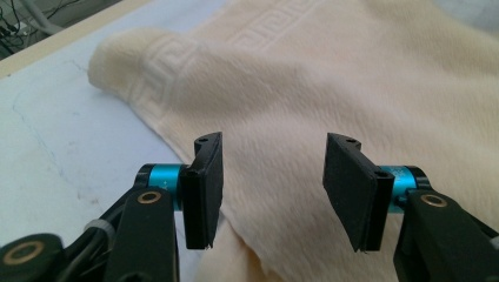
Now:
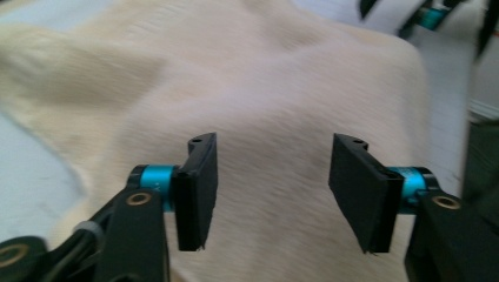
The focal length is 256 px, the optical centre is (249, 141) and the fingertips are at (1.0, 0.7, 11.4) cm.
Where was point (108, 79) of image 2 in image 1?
[238, 86]
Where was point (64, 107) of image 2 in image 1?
[191, 115]
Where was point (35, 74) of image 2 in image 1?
[168, 79]
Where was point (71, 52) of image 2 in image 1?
[203, 57]
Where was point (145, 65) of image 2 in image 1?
[277, 72]
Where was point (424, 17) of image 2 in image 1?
out of view
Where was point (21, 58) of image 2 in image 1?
[156, 62]
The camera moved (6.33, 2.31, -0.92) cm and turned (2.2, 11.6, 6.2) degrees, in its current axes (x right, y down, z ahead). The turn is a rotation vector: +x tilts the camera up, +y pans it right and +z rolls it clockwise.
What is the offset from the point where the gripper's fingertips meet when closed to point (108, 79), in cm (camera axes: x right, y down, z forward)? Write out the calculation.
Same point in image 1: (238, 86)
Lens distortion: small
Corrected for the turn = (238, 86) rotated by (-2.2, -11.6, -6.2) degrees = (180, 99)
Shift in x = 180 - 108 = 72 px
Pixels from centre = 180 - 249 = -69 px
Depth = (focal length · move right - pixels from centre · move ahead) / shift = (256 · 6.33 - (-69) · (-0.92)) / 72 = (1620.48 - 63.48) / 72 = 1557 / 72 = 21.6 cm
Right of the camera = (x - centre x) · depth / focal length = (108 - 249) · 21.6 / 256 = -11.9 cm
Down from the camera = (y - centre y) · depth / focal length = (79 - 141) · 21.6 / 256 = -5.2 cm
From the fingertips = (right, down, depth) - fingertips = (-11.9, -5.2, 21.6) - (1.0, 0.7, 11.4) = (-12.9, -5.9, 10.2) cm
Between the fingers? no
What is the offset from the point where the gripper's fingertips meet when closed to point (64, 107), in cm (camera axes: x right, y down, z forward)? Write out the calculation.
Same point in image 1: (191, 115)
Lens distortion: small
Corrected for the turn = (191, 115) rotated by (-2.2, -11.6, -6.2) degrees = (131, 133)
Shift in x = 131 - 64 = 67 px
Pixels from centre = 131 - 249 = -118 px
Depth = (focal length · move right - pixels from centre · move ahead) / shift = (256 · 6.33 - (-118) · (-0.92)) / 67 = (1620.48 - 108.56) / 67 = 1511.92 / 67 = 22.6 cm
Right of the camera ≈ -16.6 cm
Down from the camera ≈ -3.0 cm
From the fingertips = (right, down, depth) - fingertips = (-16.6, -3.0, 22.6) - (1.0, 0.7, 11.4) = (-17.6, -3.7, 11.2) cm
Between the fingers? no
